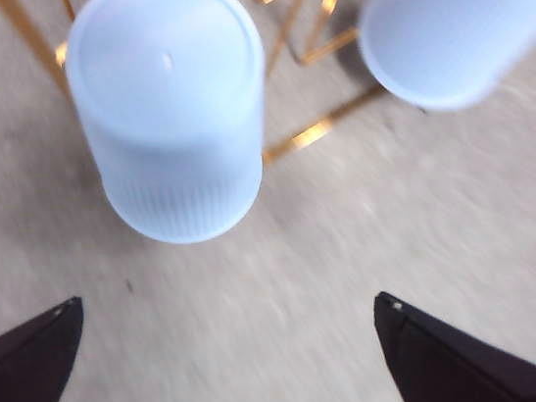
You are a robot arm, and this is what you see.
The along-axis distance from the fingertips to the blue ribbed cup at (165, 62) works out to 2.5 cm.
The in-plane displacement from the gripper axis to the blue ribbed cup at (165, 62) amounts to 1.9 cm to the left and 6.9 cm up.
